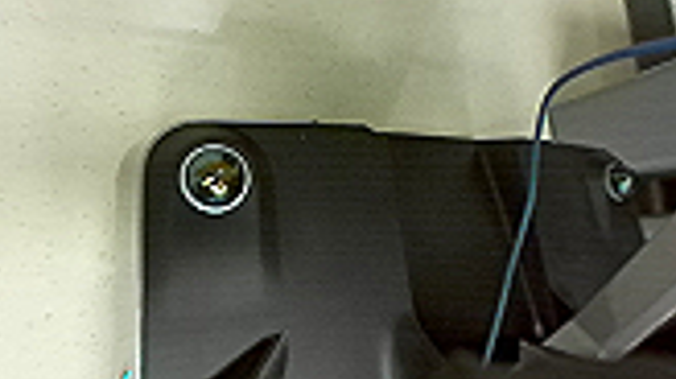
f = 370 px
Prompt: Give a pixel on a pale speckled floor, and its distance along the optical axis in cm. Write "can't see it" for anything that's not in the picture.
Response: <84, 100>, 53 centimetres

